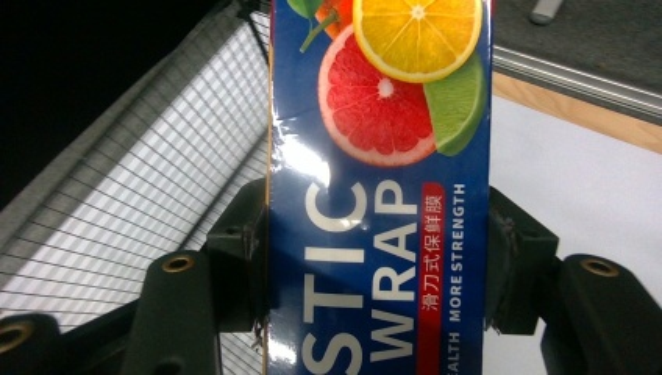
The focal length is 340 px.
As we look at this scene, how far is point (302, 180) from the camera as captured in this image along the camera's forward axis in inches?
3.12

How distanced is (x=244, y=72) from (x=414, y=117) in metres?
0.430

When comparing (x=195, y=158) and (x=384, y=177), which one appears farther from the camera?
(x=195, y=158)

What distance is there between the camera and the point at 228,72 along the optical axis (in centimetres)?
46.4

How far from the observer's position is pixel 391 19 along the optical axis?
77 mm

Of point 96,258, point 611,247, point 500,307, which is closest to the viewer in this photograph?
point 500,307

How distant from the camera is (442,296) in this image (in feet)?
0.252

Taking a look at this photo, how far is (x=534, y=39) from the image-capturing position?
1.163 m

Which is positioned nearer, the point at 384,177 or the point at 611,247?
the point at 384,177

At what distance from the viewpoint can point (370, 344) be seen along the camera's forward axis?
78 mm

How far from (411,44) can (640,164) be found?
387 millimetres

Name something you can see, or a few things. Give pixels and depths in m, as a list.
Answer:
- plastic wrap box (380, 194): 0.078 m

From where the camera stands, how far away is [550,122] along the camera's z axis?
36.6 centimetres

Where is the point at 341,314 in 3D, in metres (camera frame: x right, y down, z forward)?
(0.002, 0.029, 0.078)

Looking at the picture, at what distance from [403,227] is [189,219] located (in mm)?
356

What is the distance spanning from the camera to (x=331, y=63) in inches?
3.09

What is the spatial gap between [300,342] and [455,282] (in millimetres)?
38

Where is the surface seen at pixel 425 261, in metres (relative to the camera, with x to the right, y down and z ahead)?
(0.022, 0.017, 0.077)
